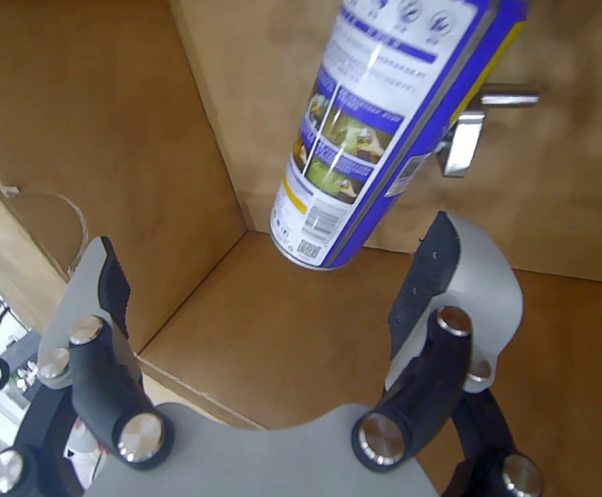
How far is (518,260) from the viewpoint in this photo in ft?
0.669

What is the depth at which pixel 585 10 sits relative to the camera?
0.114m

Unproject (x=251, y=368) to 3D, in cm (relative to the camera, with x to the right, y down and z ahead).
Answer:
(-3.1, 7.2, 19.0)

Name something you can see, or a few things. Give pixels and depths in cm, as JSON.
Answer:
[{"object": "blue spray can", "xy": [392, 105], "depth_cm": 11.5}, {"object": "box wall", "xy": [29, 85], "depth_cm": 13.3}]

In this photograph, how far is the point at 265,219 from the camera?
28.7 centimetres

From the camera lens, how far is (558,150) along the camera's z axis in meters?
0.154

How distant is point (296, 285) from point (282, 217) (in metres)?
0.067

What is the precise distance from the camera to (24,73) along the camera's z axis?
129mm

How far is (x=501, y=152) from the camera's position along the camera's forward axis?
0.166m

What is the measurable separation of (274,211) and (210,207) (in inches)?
3.18

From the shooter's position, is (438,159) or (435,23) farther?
(438,159)

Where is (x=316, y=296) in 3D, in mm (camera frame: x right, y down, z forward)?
(9, 34, 224)

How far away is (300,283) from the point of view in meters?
0.236

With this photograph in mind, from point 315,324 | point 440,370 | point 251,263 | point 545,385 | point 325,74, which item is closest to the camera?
point 440,370

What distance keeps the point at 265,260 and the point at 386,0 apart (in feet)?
0.658

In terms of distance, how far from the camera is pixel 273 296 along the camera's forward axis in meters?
0.231

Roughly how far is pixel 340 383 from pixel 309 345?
2.9cm
